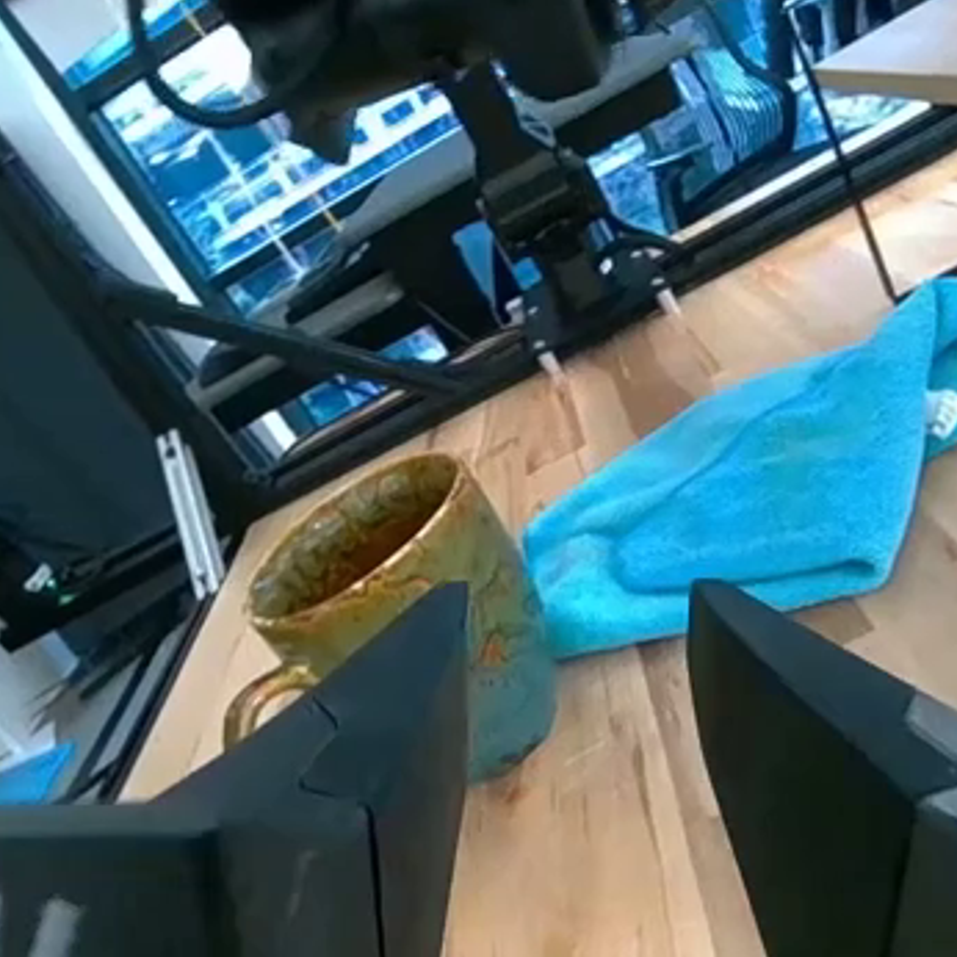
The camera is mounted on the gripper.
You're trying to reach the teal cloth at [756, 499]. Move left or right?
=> Right!
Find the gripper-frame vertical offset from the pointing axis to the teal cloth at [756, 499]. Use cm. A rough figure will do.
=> It's 10 centimeters down in the gripper's frame.
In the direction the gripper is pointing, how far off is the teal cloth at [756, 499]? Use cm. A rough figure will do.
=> 28 centimeters ahead.
